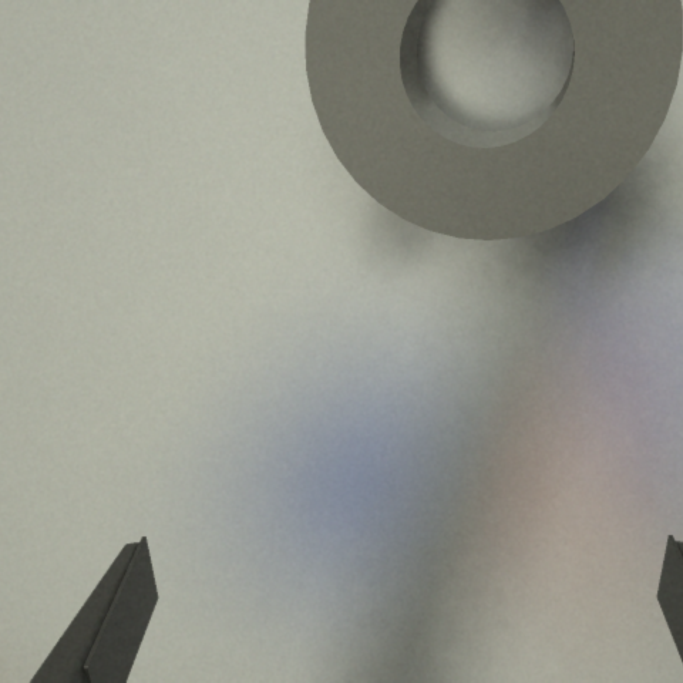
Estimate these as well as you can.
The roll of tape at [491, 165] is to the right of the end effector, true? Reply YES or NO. YES
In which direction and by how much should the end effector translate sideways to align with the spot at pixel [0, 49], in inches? Something like 3.7 in left.
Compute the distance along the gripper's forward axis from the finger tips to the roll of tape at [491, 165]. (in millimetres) Roughly 57 mm ahead of the tips.
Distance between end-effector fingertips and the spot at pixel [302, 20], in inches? Something like 4.5 in.
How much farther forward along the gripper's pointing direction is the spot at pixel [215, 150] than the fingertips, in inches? It's 3.5 in.
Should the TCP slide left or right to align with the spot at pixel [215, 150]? For the spot at pixel [215, 150], it's left.
